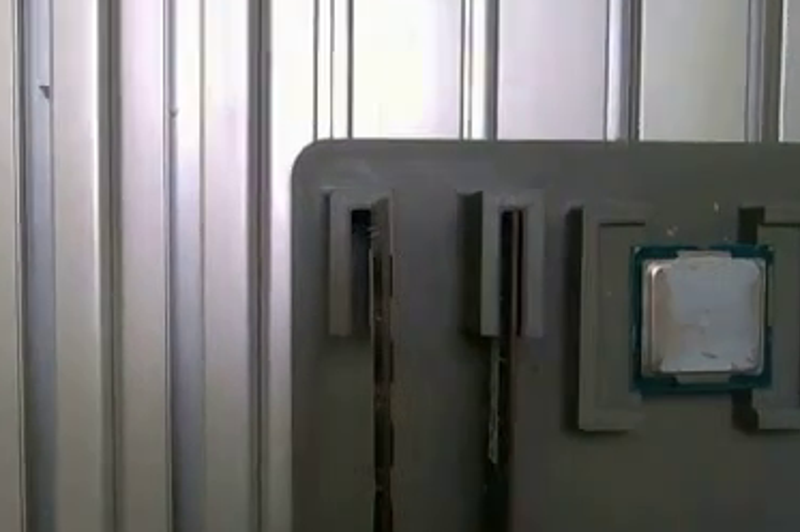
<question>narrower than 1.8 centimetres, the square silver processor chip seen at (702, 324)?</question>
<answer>No</answer>
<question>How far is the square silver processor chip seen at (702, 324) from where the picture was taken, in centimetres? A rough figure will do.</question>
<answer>I'd estimate 21 centimetres.</answer>
